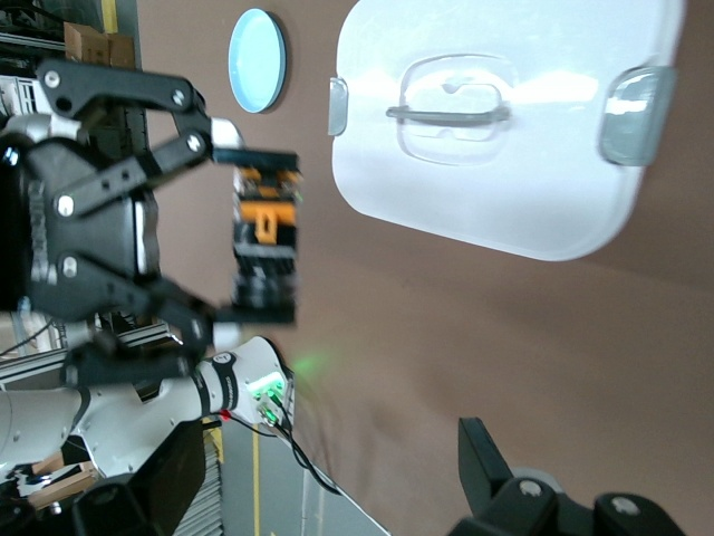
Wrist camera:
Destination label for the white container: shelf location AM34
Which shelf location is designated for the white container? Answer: The white container is designated for shelf location AM34.
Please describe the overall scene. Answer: A brown tabletop holds a white lidded container with a handle and a small round item. On the left, a black gripper and a white robotic arm with a green light extend over the table, and part of another black gripper is visible at the bottom. Cardboard boxes and other equipment can be seen in the background.
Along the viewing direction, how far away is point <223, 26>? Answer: 930mm.
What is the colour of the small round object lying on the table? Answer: The small round object is light blue.
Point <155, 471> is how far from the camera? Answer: 115mm.
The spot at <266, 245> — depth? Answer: 208mm.
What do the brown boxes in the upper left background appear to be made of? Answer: They appear to be cardboard.
